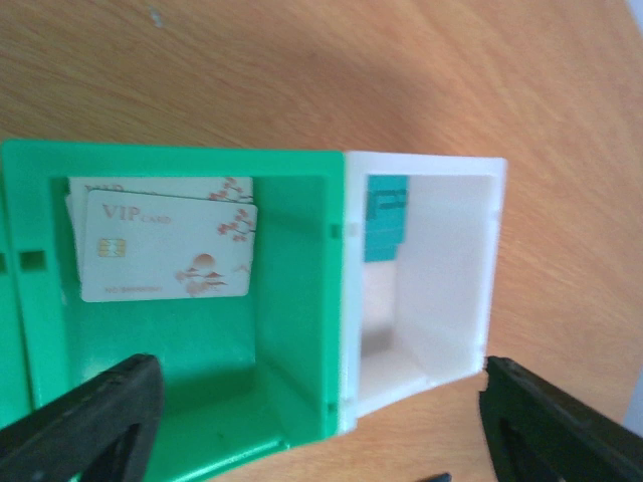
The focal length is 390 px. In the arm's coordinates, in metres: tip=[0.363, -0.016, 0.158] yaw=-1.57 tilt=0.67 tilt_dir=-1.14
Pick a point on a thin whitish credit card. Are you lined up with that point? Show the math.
Thin whitish credit card: pixel (153, 246)
Going straight down, the gripper lands at: (170, 261)
Error right in the picture ~ -0.008 m
Error up in the picture ~ 0.009 m
Picture right, in the arm's axes = (cos(yaw), sin(yaw)) = (cos(-1.57), sin(-1.57)) = (0.001, -1.000)
Picture up, in the arm's axes = (-sin(yaw), cos(yaw)) = (1.000, 0.001)
Move = error right * picture right + error up * picture up = -0.008 * (0.001, -1.000) + 0.009 * (1.000, 0.001) = (0.009, 0.008) m
Target = tip + move = (0.363, -0.016) + (0.009, 0.008) = (0.372, -0.008) m
Length of the move = sqrt(0.009**2 + 0.008**2) = 0.012 m
Lined up (within 0.02 m)? 0.012 < 0.02, so yes
